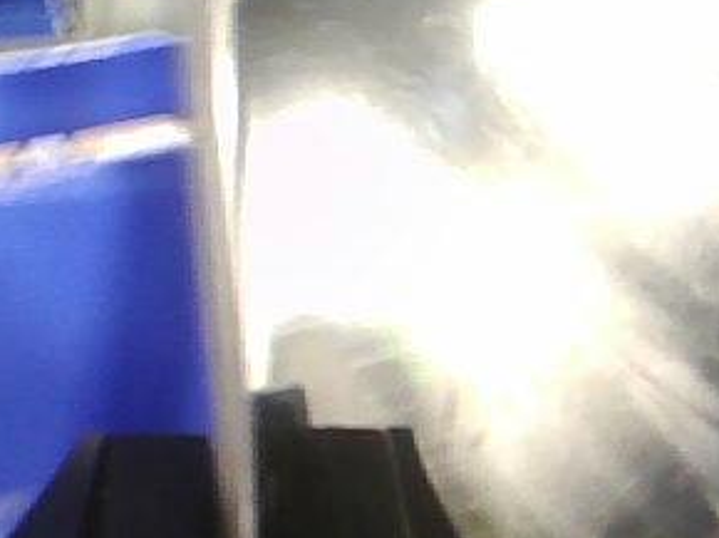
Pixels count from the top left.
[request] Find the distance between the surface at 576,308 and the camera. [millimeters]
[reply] 198
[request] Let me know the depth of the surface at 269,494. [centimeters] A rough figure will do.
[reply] 10
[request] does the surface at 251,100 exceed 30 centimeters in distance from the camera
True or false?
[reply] False.
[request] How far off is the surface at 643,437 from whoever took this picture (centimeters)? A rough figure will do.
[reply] 20
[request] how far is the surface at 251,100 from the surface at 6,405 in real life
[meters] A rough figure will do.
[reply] 0.46
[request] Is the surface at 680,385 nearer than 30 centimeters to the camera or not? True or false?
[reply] True.
